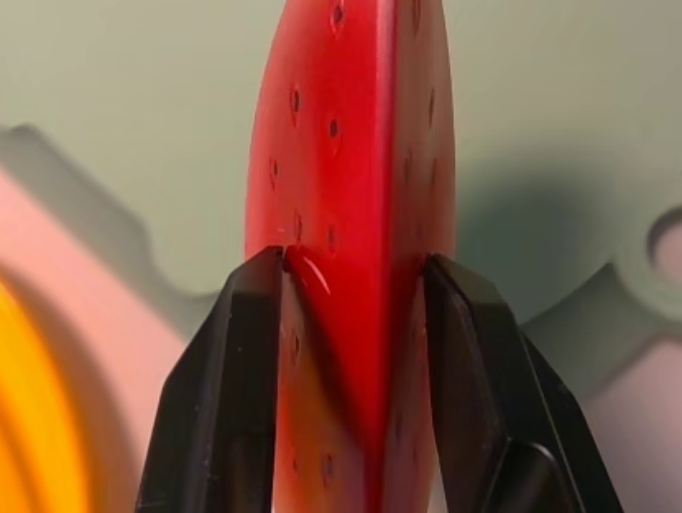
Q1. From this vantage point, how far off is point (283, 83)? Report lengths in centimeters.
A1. 12.3 centimetres.

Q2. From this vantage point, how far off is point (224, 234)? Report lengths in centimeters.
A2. 21.1 centimetres.

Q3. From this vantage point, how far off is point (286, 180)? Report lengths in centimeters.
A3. 12.4 centimetres.

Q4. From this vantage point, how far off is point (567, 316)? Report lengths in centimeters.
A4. 17.6 centimetres.

